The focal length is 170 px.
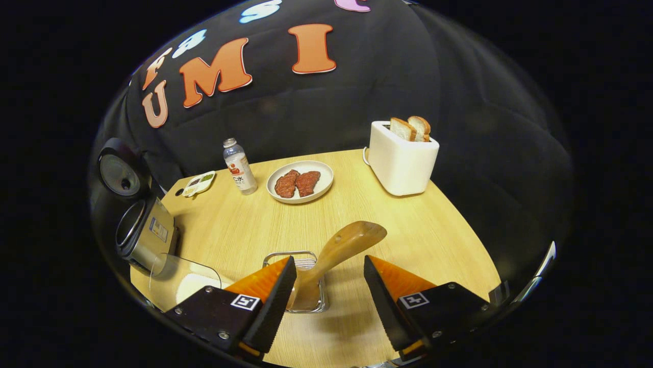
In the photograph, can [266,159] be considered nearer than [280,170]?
No

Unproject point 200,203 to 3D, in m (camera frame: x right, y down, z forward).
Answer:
(-0.449, 0.064, 0.446)

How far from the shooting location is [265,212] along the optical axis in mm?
391

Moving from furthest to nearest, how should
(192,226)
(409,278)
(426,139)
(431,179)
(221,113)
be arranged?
(431,179), (221,113), (192,226), (426,139), (409,278)

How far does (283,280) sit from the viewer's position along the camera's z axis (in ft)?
0.346

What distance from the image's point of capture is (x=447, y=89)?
0.428m

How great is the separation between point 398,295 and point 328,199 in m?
0.345

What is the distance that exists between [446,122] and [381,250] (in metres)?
0.659

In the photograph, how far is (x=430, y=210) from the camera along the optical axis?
33.8 cm

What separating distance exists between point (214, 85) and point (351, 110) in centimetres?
56.4

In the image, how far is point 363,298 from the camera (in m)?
0.200

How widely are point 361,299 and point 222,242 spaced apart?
1.091 ft

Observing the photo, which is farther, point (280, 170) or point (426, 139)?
point (280, 170)

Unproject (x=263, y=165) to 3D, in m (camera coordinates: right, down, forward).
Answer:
(-0.251, -0.094, 0.598)

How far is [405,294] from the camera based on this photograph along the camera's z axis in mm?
73

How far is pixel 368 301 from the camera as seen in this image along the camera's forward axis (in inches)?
7.66

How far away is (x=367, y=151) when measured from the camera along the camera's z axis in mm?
615

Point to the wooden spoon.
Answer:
(336, 252)
